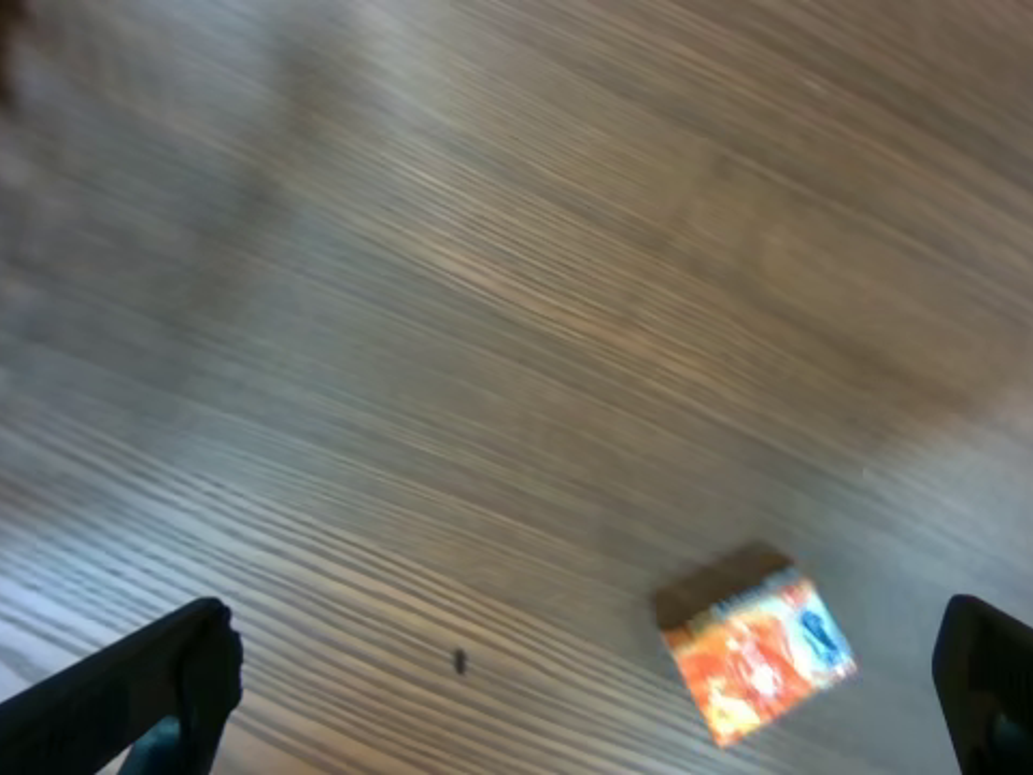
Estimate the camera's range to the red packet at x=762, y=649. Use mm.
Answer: 306 mm
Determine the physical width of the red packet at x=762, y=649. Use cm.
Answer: 7.0 cm
